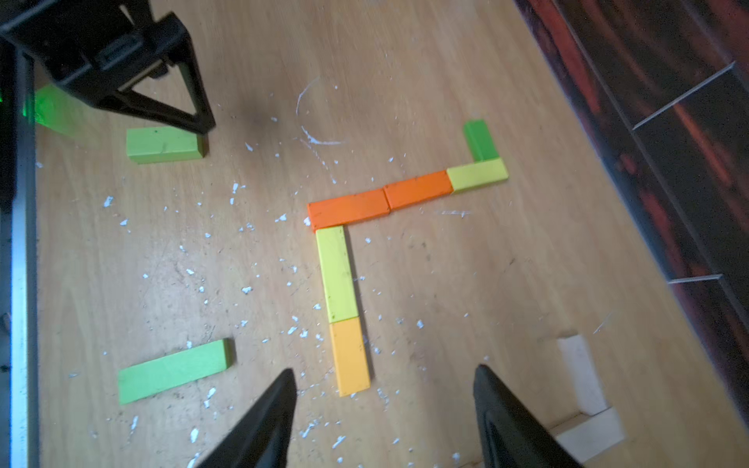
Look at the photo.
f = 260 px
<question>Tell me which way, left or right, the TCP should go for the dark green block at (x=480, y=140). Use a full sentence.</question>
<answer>Compared with the jaws, the dark green block at (x=480, y=140) is off to the right.</answer>
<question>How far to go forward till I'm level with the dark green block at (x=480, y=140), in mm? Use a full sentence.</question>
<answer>Moving straight along its axis, the tool tip reaches the level of the dark green block at (x=480, y=140) after 321mm.</answer>
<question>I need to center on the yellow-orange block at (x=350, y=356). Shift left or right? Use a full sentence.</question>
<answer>To grasp the yellow-orange block at (x=350, y=356), the jaws have to slide left.</answer>
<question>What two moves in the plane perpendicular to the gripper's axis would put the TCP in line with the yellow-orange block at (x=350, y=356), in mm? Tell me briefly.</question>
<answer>You'd move 27mm to the left and 121mm down.</answer>
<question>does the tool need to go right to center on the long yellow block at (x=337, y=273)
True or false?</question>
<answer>false</answer>
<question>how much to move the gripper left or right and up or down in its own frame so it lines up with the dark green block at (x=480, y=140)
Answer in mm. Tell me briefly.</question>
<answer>The gripper should go 139mm to the right and 31mm up.</answer>
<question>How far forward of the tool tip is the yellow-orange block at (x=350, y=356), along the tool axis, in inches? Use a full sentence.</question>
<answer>Counting only the direction the gripper points, the yellow-orange block at (x=350, y=356) is ahead of the jaw tips by 4.3in.</answer>
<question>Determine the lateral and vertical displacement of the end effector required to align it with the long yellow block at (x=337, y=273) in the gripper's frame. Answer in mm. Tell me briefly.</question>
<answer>The gripper should go 44mm to the left and 67mm down.</answer>
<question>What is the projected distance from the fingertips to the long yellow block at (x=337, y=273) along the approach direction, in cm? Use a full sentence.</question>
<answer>The forward offset of the long yellow block at (x=337, y=273) from the gripper's fingertips along the gripper's axis is 15.9cm.</answer>
